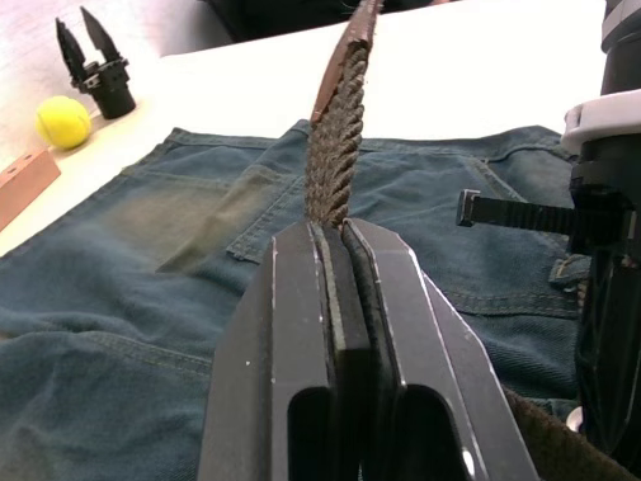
Measured point to point, the surface at (213, 215) and the surface at (263, 226) are 4.9 centimeters apart.
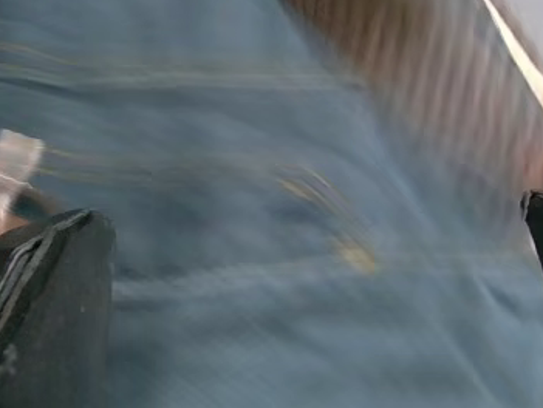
Measured point to point, the surface at (331, 261) and the surface at (177, 76) are 8.5 centimeters apart.
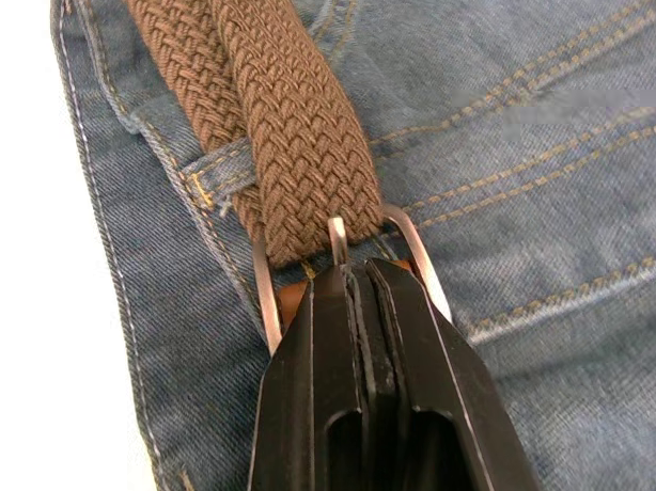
Measured point to point, the surface at (485, 70) and the surface at (410, 106) are 3.1 centimeters apart.
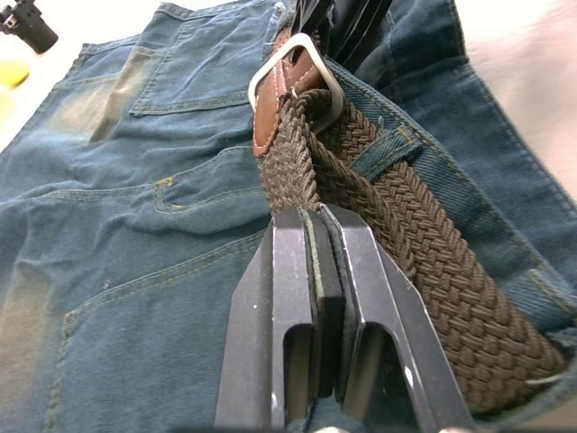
Measured point to point, the surface at (322, 208) and the surface at (418, 198) are 6.1 centimeters apart.
